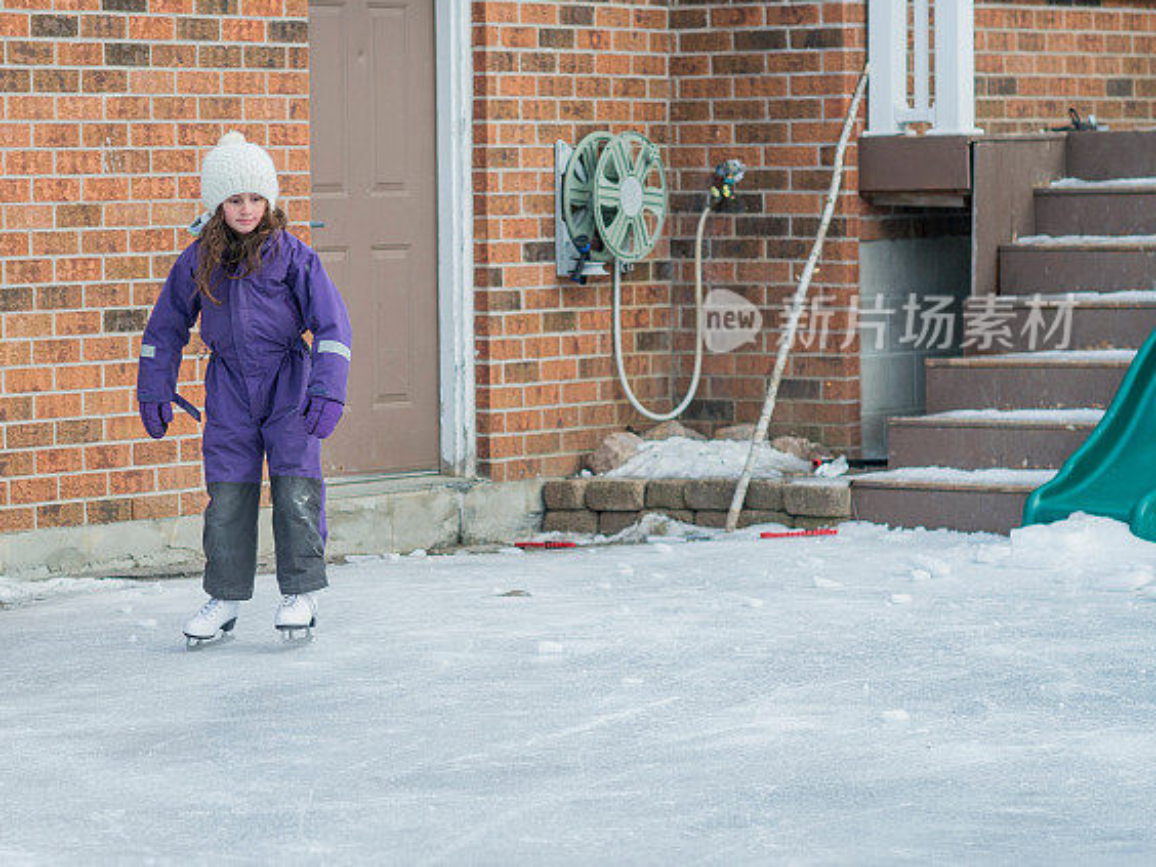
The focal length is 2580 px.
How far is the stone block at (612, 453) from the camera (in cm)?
1191.4
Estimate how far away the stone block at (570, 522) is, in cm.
1168.8
